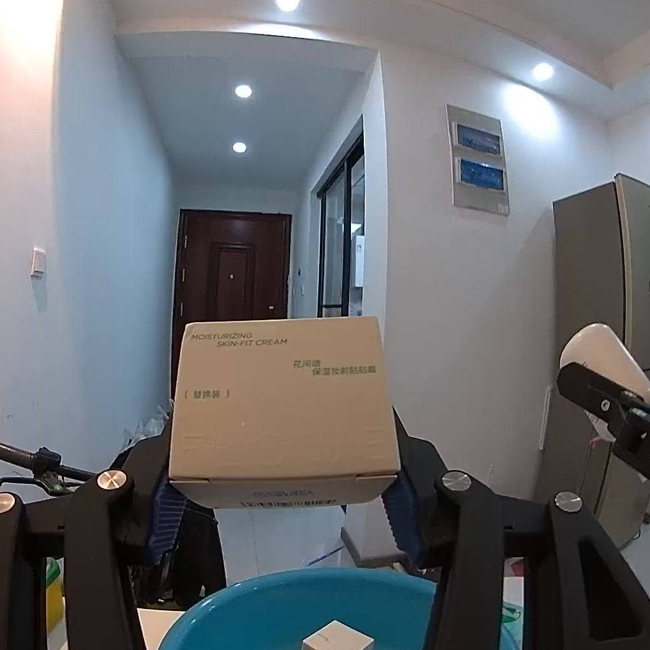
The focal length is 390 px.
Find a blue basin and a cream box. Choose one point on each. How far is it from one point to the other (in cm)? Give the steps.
Blue basin: at (214, 612), depth ≈ 31.7 cm
Cream box: at (282, 414), depth ≈ 8.3 cm
Difference across the image ≈ 31.5 cm
Depth difference = 31.7 − 8.3 = 23.4 cm
Total distance = √(difference across the image² + depth difference²) = √(31.5² + 23.4²) = 39.2 cm
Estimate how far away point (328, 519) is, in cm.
191.7
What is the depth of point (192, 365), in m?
0.09
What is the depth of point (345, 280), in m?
2.39
